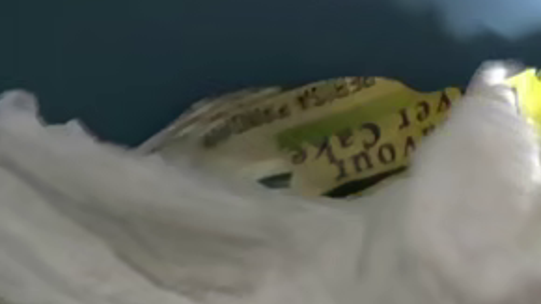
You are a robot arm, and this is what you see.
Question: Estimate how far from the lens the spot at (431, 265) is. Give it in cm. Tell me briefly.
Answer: 8.4 cm or so.

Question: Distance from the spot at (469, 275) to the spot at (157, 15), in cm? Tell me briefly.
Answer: Estimated: 6.7 cm.

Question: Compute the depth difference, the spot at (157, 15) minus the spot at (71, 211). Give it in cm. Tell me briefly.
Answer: Estimated 2.5 cm.

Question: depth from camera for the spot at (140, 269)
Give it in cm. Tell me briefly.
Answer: 8.4 cm from the camera.

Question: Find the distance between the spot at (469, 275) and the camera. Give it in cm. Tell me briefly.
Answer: The spot at (469, 275) sits about 8.4 cm away.

